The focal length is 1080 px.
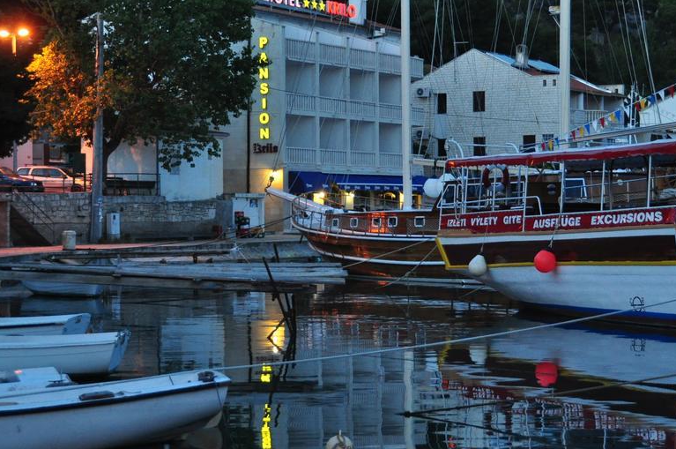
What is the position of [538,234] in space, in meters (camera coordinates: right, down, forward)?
(4.73, 0.23, 25.68)

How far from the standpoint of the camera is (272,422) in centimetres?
1438

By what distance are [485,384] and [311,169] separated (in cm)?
4213

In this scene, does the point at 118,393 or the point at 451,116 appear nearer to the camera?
the point at 118,393

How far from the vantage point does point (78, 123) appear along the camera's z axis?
137ft

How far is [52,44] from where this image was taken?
4148 cm

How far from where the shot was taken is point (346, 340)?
22.7 m

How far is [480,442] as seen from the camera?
13363mm

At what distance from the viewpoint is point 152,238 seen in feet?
149

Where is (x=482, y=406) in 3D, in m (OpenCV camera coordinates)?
(2.07, 2.61, 15.66)

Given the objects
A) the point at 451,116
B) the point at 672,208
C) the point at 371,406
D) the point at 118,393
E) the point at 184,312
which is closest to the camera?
the point at 118,393

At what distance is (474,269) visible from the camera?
2666 cm

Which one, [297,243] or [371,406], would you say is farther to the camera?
[297,243]

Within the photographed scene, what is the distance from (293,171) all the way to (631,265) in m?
35.4

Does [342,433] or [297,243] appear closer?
[342,433]

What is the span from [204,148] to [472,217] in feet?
70.7

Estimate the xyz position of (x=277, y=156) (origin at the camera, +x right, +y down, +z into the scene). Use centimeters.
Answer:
(-311, -347, 5531)

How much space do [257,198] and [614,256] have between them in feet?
94.9

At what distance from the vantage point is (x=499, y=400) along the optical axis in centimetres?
1607

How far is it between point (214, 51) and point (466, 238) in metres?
20.7

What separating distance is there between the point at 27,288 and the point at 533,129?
39.3 metres

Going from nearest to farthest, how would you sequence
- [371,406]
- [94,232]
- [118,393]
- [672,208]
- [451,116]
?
[118,393] → [371,406] → [672,208] → [94,232] → [451,116]

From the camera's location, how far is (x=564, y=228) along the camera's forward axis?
2513 cm
